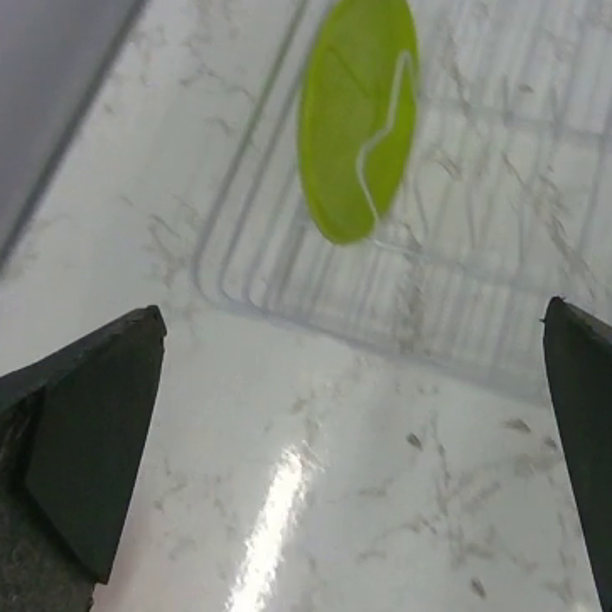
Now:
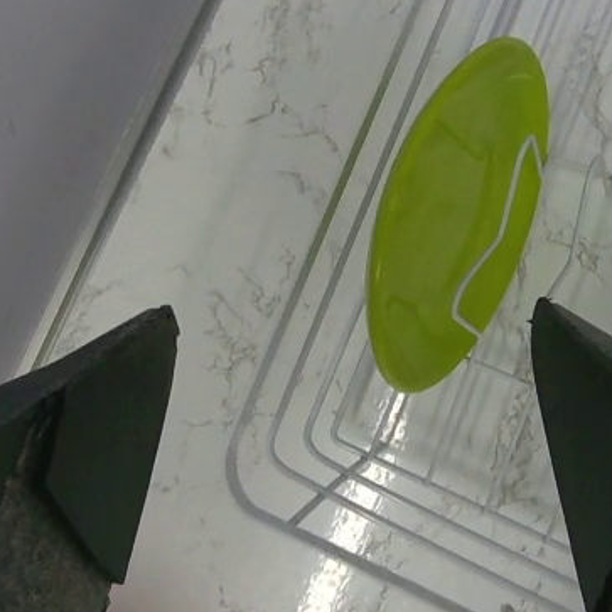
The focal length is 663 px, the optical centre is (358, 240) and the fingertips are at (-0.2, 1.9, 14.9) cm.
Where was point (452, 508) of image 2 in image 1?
[363, 363]
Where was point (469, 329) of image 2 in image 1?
[369, 203]
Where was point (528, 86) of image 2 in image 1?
[399, 14]
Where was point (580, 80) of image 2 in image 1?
[440, 47]
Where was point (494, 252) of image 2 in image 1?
[386, 138]
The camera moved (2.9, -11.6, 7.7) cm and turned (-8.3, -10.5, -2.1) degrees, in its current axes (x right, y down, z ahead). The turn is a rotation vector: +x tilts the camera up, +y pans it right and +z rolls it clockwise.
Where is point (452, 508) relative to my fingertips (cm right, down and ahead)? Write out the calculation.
Same point in image 1: (363, 363)
Lens distortion: small
With the camera's turn undone = (363, 363) rotated by (8.3, 10.5, 2.1) degrees = (482, 269)
Disparity in y = 269 - 508 = -239 px
Pixels from centre = 269 - 240 = 29 px
Depth = (focal length * move down - pixels from centre * move ahead) / disparity = (663 * (-11.6) - 29 * 7.7) / (-239) = (-7690.8 - 223.3) / (-239) = -7914.1 / (-239) = 33.1 cm
Right of the camera = (x - centre x) * depth / focal length = (452 - 358) * 33.1 / 663 = 4.7 cm
Down from the camera = (y - centre y) * depth / focal length = (508 - 240) * 33.1 / 663 = 13.4 cm
From the fingertips = (right, down, depth) - fingertips = (4.7, 13.4, 33.1) - (-0.2, 1.9, 14.9) = (4.9, 11.5, 18.2) cm
Between the fingers? no
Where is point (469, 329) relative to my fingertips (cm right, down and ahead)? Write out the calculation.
Same point in image 1: (369, 203)
Lens distortion: small
With the camera's turn undone = (369, 203) rotated by (8.3, 10.5, 2.1) degrees = (497, 106)
Disparity in y = 106 - 329 = -223 px
Pixels from centre = 106 - 240 = -134 px
Depth = (focal length * move down - pixels from centre * move ahead) / disparity = (663 * (-11.6) - (-134) * 7.7) / (-223) = (-7690.8 - (-1031.8)) / (-223) = -6659 / (-223) = 29.9 cm
Right of the camera = (x - centre x) * depth / focal length = (469 - 358) * 29.9 / 663 = 5.0 cm
Down from the camera = (y - centre y) * depth / focal length = (329 - 240) * 29.9 / 663 = 4.0 cm
From the fingertips = (right, down, depth) - fingertips = (5.0, 4.0, 29.9) - (-0.2, 1.9, 14.9) = (5.2, 2.1, 15.0) cm
Between the fingers? no
